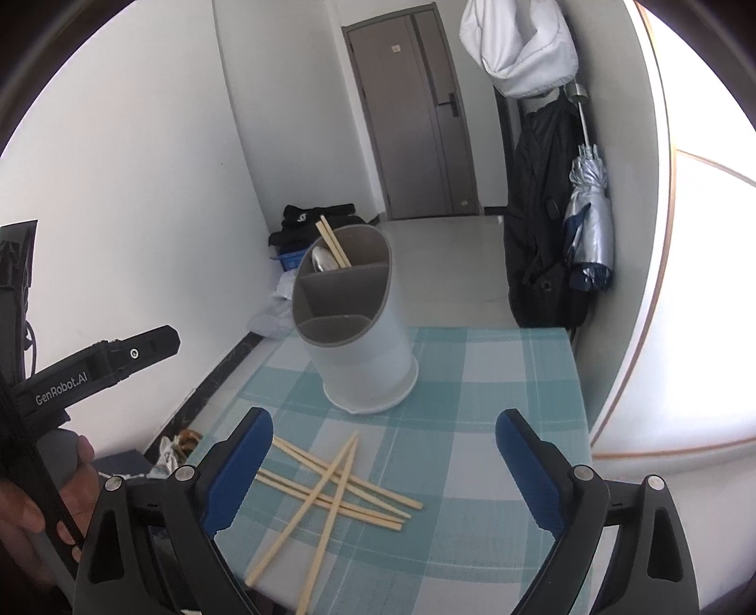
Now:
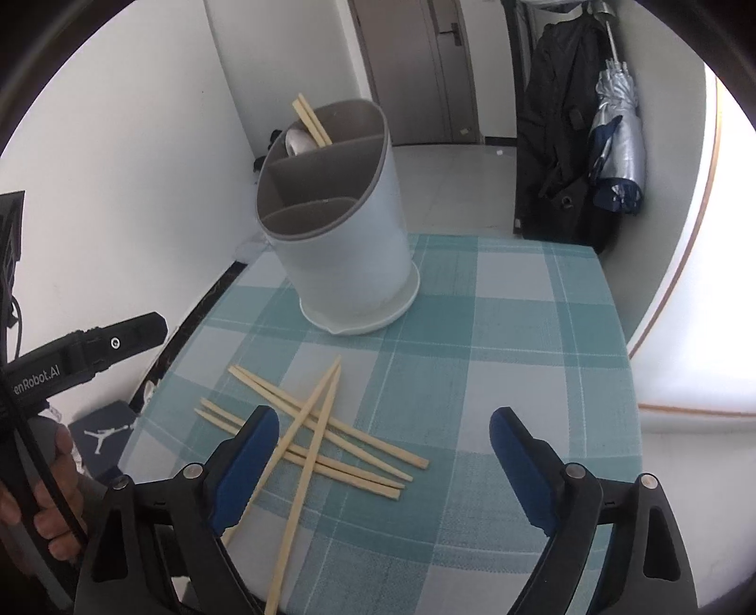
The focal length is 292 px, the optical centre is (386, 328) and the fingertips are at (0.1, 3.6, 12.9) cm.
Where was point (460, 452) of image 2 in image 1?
[446, 498]
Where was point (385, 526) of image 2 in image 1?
[391, 550]
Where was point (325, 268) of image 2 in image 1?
[347, 366]
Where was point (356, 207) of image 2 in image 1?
[370, 325]
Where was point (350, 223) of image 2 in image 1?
[366, 336]
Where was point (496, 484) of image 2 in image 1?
[473, 518]
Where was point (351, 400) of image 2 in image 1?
[366, 462]
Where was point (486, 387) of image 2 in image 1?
[468, 451]
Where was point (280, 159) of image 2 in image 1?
[309, 274]
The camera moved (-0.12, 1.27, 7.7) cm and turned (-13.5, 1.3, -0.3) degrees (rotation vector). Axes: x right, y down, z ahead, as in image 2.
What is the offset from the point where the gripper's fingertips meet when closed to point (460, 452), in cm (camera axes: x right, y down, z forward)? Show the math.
Same point in image 1: (446, 498)
Lens distortion: too large to triangulate
Depth by eye ≈ 16.6 cm
Right of the camera ≈ 4.6 cm
Down from the camera ≈ 7.7 cm
Offset = (right, down, depth) - fingertips = (4.6, 7.7, 16.6) - (0.1, 3.6, 12.9) = (4.5, 4.1, 3.7) cm
Between the fingers? no
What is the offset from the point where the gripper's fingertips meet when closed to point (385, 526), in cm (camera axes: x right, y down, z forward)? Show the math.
Same point in image 1: (391, 550)
Lens distortion: too large to triangulate
Depth by eye ≈ 14.2 cm
Right of the camera ≈ 0.0 cm
Down from the camera ≈ 11.5 cm
Offset = (right, down, depth) - fingertips = (0.0, 11.5, 14.2) - (0.1, 3.6, 12.9) = (-0.1, 7.9, 1.3) cm
Between the fingers? no
